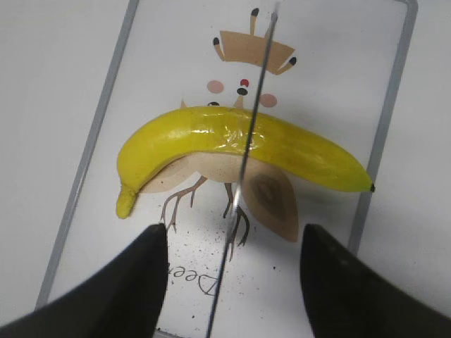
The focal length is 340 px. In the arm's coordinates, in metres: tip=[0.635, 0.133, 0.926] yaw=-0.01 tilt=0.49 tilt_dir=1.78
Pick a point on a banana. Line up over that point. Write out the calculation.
Banana: at (182, 132)
Spot straight below the gripper: (252, 223)
Offset right in the picture ≈ -0.048 m
Offset up in the picture ≈ 0.065 m
Picture right, in the arm's axes = (cos(yaw), sin(yaw)) = (cos(-0.01), sin(-0.01)) = (1.000, -0.010)
Picture up, in the arm's axes = (-sin(yaw), cos(yaw)) = (0.010, 1.000)
Move = offset right × picture right + offset up × picture up = -0.048 × (1.000, -0.010) + 0.065 × (0.010, 1.000) = (-0.047, 0.065) m
New position = tip + move = (0.635, 0.133) + (-0.047, 0.065) = (0.588, 0.198) m
Length of the move = √((-0.047)² + 0.065²) = 0.080 m
Lined up already (within 0.02 m)? 0.080 ≥ 0.02, so no
